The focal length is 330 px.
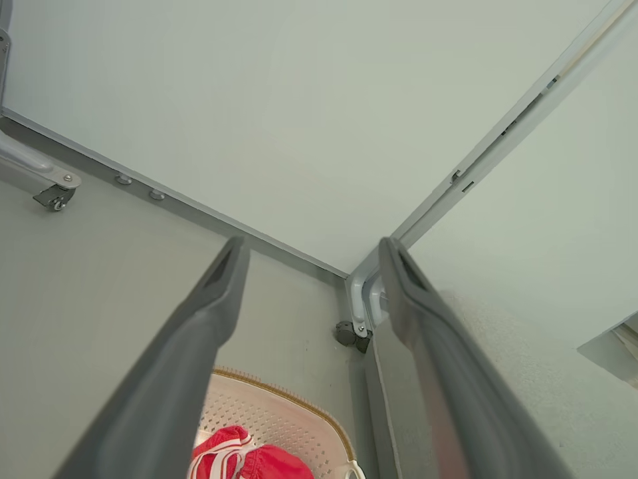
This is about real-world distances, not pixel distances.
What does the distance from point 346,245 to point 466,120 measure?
0.425m

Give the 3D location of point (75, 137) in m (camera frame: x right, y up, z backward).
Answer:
(-0.541, 0.227, -0.684)

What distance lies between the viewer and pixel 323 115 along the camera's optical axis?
0.702m

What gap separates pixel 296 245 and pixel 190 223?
0.292 m

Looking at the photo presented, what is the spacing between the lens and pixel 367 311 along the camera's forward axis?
95.5 centimetres

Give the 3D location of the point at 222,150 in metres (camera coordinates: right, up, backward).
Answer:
(-0.218, 0.204, -0.730)

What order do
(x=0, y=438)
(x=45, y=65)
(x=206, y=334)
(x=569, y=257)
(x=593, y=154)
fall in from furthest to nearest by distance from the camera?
1. (x=569, y=257)
2. (x=593, y=154)
3. (x=45, y=65)
4. (x=0, y=438)
5. (x=206, y=334)

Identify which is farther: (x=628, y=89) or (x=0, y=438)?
(x=628, y=89)

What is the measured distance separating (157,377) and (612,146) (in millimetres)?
1079

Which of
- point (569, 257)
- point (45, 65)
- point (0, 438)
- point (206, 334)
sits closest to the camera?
point (206, 334)

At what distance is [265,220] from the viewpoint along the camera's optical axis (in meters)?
0.854

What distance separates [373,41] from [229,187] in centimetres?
44.5

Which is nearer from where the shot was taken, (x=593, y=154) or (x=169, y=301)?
(x=169, y=301)

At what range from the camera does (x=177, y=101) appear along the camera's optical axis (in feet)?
2.157

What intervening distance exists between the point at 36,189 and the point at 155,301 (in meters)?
0.337

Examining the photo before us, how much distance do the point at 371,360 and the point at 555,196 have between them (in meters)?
0.649

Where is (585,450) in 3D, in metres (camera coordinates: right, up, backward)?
(0.384, -0.305, -0.474)

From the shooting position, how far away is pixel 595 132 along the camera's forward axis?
771 mm

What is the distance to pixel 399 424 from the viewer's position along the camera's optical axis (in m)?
0.599

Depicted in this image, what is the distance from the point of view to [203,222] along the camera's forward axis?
0.886 metres

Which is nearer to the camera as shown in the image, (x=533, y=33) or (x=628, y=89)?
(x=533, y=33)

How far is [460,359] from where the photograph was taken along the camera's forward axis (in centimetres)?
6.8

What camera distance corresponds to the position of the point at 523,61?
2.189 ft
